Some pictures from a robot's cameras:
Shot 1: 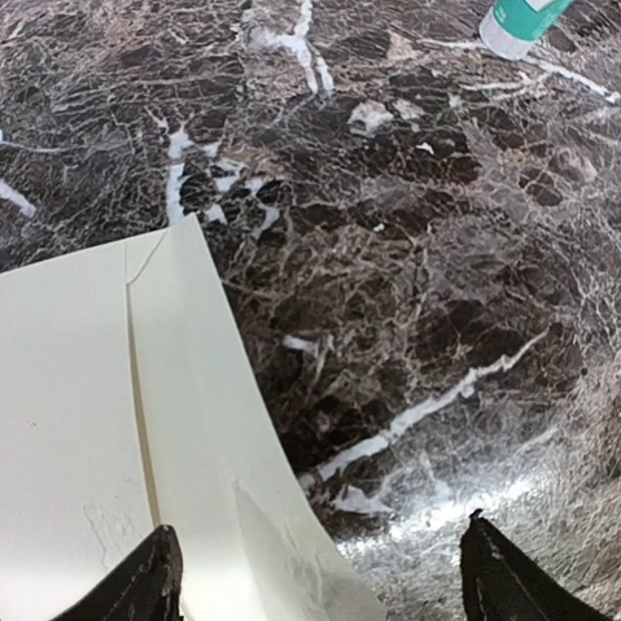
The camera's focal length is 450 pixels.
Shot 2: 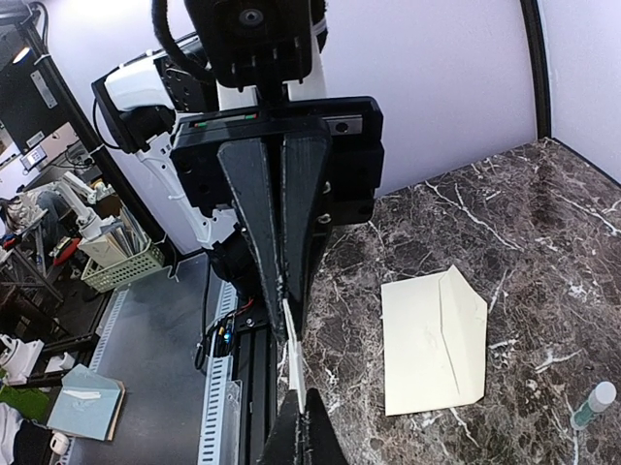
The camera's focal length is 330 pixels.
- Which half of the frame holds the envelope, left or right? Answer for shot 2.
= right
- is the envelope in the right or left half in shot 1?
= left
